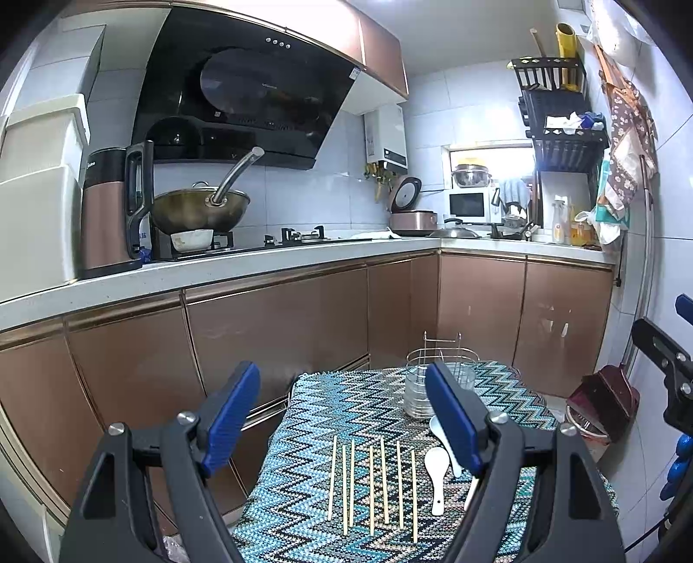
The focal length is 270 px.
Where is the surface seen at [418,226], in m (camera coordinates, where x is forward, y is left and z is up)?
(1.629, -0.487, 0.421)

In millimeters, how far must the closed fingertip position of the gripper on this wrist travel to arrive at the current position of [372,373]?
593

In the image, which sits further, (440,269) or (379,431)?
(440,269)

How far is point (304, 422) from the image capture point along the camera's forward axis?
506mm

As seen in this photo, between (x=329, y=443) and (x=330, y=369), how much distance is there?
13.59 inches

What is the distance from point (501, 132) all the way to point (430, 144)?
56.2 cm

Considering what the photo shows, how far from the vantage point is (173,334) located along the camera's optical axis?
1.431ft

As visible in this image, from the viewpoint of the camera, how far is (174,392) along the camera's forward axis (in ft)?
1.44

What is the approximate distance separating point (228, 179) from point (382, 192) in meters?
1.42

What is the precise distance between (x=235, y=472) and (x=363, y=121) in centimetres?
198.8

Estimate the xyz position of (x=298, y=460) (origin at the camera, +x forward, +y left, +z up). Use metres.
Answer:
(0.399, 0.078, -0.299)

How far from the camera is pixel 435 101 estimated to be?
1557 millimetres

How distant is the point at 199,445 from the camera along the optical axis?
0.234 ft

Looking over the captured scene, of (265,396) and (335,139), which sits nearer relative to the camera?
(265,396)

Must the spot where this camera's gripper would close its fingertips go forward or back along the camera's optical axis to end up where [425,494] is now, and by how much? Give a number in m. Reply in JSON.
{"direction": "forward", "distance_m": 0.173}

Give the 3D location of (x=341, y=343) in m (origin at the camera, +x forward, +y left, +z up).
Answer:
(0.812, 0.003, -0.160)

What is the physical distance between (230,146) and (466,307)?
1.31m

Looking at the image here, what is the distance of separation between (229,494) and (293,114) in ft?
4.47

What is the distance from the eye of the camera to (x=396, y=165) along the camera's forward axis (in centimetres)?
165.1

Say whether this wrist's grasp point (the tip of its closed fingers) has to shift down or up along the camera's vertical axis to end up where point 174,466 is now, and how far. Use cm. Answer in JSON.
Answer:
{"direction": "down", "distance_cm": 1.8}

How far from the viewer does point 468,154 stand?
62.68 inches

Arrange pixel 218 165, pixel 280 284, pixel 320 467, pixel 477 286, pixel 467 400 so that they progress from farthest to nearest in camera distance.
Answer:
pixel 477 286 > pixel 218 165 > pixel 280 284 > pixel 320 467 > pixel 467 400

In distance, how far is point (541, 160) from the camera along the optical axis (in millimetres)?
1045

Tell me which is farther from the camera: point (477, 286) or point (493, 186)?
point (493, 186)

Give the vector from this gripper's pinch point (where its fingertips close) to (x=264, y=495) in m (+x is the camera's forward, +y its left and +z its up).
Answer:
(0.182, 0.122, -0.284)

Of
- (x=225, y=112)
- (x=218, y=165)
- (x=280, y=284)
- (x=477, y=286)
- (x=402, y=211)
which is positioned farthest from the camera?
(x=402, y=211)

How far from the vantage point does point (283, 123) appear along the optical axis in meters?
0.92
